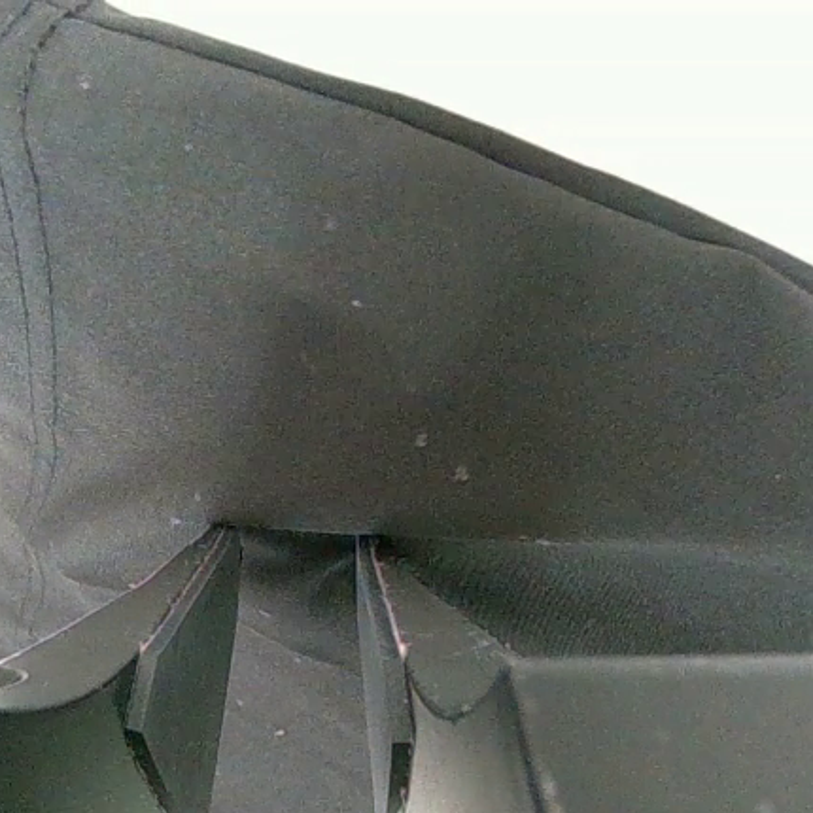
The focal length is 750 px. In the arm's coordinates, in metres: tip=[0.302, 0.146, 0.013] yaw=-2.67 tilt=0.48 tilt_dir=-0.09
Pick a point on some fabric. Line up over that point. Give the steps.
Fabric: at (450, 341)
Going straight down, the gripper lands at: (336, 487)
Offset right in the image: about 0.021 m
Offset up in the image: about 0.039 m
Image right, in the arm's axes = (cos(yaw), sin(yaw)) = (cos(-2.67), sin(-2.67)) = (-0.891, -0.454)
Image up, in the arm's axes = (-sin(yaw), cos(yaw)) = (0.454, -0.891)
Move = offset right * image right + offset up * image up = 0.021 * (-0.891, -0.454) + 0.039 * (0.454, -0.891) = (-0.001, -0.044) m
Goal = tip + move = (0.302, 0.146) + (-0.001, -0.044) = (0.301, 0.102) m
Length of the move = sqrt((-0.001)^2 + (-0.044)^2) = 0.044 m
Lined up before moving (within 0.02 m)? 0.044 >= 0.02, so no
